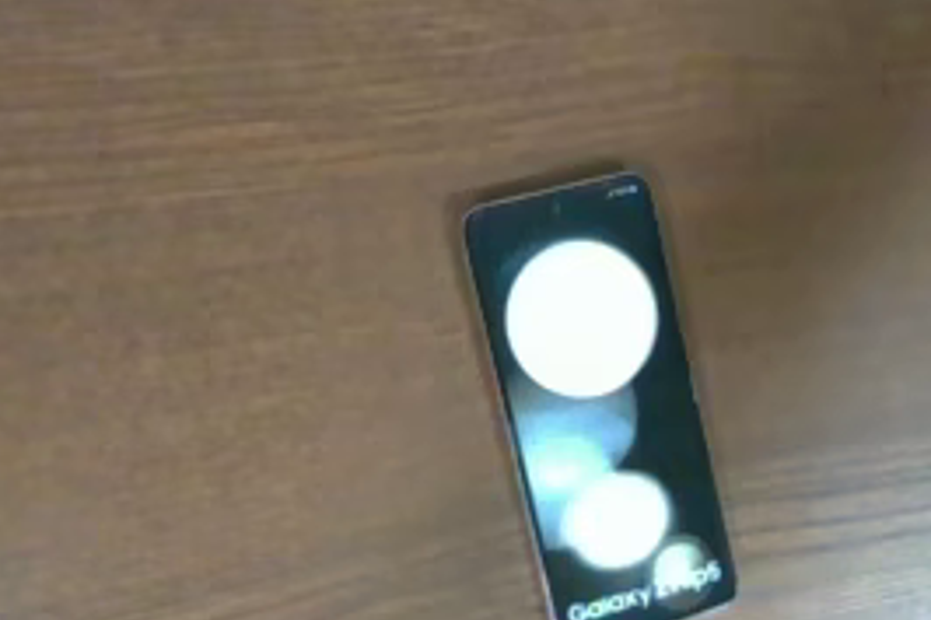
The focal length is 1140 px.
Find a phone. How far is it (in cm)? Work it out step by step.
Position in the image: (565, 243)
Endpoints: (508, 432), (690, 392)
Size in pixels = √((690 - 508)² + (432 - 392)²) = 186 px
True size ≈ 6.9 cm
Depth = focal length × true size / size in pixels = 1140 × 6.9 / 186 = 42.3 cm
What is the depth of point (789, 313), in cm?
43.7
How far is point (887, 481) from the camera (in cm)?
44.6
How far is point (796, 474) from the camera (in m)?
0.436
